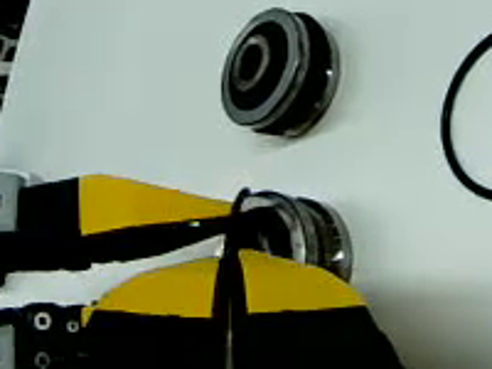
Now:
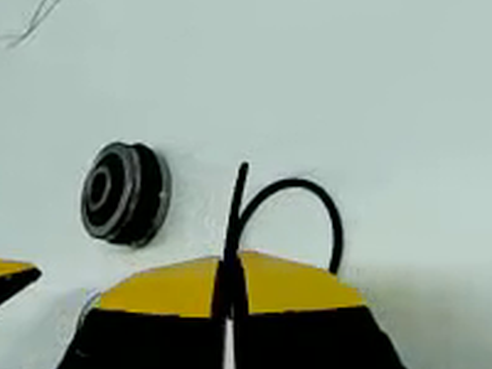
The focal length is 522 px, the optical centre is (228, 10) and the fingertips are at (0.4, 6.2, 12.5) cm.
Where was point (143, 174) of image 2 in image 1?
[312, 43]
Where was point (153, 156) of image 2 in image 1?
[318, 26]
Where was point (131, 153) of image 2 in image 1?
[295, 20]
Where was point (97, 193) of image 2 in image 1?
[248, 69]
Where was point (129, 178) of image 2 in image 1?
[294, 48]
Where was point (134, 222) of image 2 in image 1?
[296, 103]
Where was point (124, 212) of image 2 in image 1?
[288, 88]
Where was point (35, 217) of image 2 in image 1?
[142, 126]
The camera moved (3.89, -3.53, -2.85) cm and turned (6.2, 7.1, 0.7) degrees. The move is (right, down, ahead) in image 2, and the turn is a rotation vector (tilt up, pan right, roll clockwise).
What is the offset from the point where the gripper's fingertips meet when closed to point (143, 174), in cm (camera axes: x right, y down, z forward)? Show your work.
In image 1: (312, 43)
Lens distortion: small
With the camera's turn undone = (312, 43) rotated by (-6.2, -7.1, -0.7) degrees = (248, 99)
Parallax in x = 248 - 143 = 105 px
Pixels from centre = 248 - 228 = 20 px
Depth = (focal length · move right - pixels from centre · move ahead) / parallax = (522 · 3.89 - 20 · (-2.85)) / 105 = (2030.58 - (-57)) / 105 = 2087.58 / 105 = 19.9 cm
Right of the camera ≈ -3.4 cm
Down from the camera ≈ 6.6 cm
From the fingertips = (right, down, depth) - fingertips = (-3.4, 6.6, 19.9) - (0.4, 6.2, 12.5) = (-3.8, 0.4, 7.4) cm
Would closing now pinch that exact spot? no
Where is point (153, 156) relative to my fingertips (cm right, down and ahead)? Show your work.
In image 1: (318, 26)
Lens distortion: small
With the camera's turn undone = (318, 26) rotated by (-6.2, -7.1, -0.7) degrees = (253, 82)
Parallax in x = 253 - 153 = 100 px
Pixels from centre = 253 - 228 = 25 px
Depth = (focal length · move right - pixels from centre · move ahead) / parallax = (522 · 3.89 - 25 · (-2.85)) / 100 = (2030.58 - (-71.25)) / 100 = 2101.83 / 100 = 21.0 cm
Right of the camera ≈ -3.1 cm
Down from the camera ≈ 6.1 cm
From the fingertips = (right, down, depth) - fingertips = (-3.1, 6.1, 21.0) - (0.4, 6.2, 12.5) = (-3.5, -0.1, 8.5) cm
Would closing now pinch that exact spot? no
